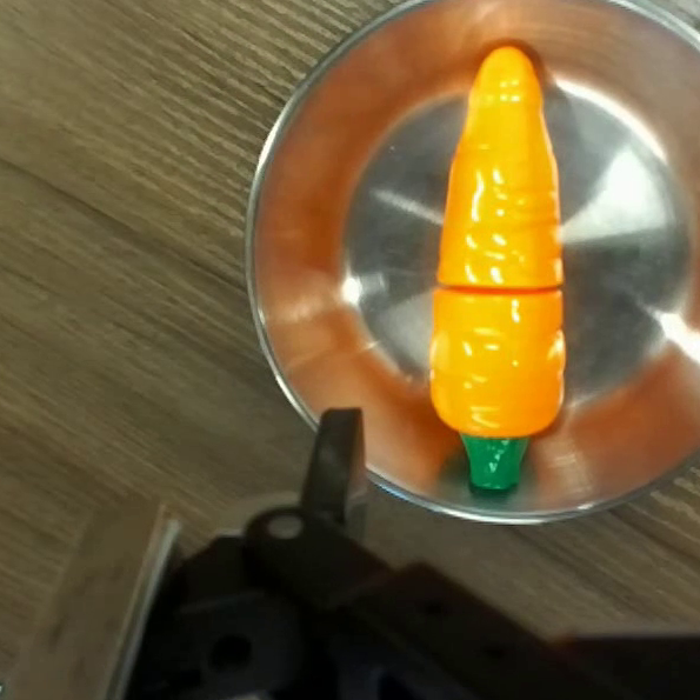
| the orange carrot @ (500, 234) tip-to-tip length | 11.0cm. |
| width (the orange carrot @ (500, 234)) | 3.0cm. |
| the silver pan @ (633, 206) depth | 22.8cm. |
